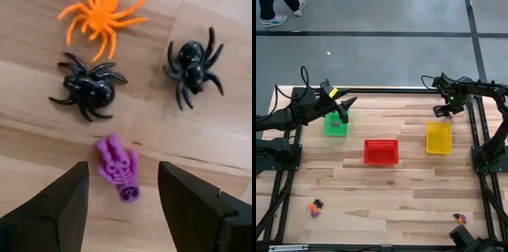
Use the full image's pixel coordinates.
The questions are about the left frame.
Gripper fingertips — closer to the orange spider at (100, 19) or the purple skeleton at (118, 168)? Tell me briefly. The purple skeleton, it's closer.
